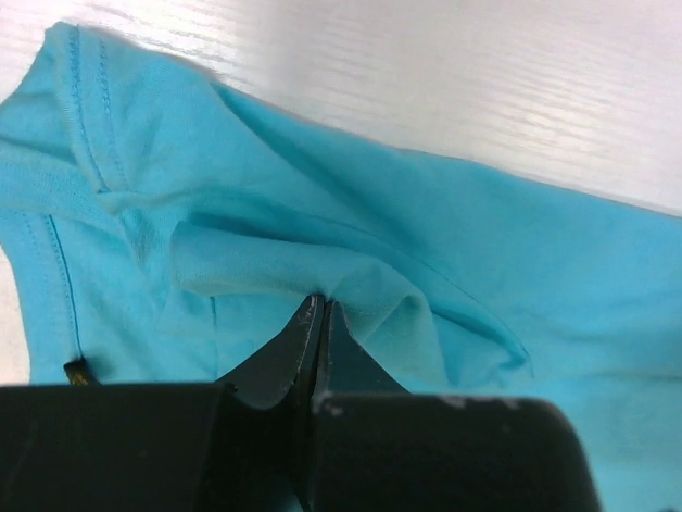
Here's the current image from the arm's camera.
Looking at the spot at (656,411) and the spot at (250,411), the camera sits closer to the spot at (250,411).
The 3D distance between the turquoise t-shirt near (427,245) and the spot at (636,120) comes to 4.0 inches.
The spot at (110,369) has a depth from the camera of 7.3 inches.
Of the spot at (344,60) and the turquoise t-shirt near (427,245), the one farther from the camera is the turquoise t-shirt near (427,245).
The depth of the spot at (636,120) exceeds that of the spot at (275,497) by 4.6 inches.
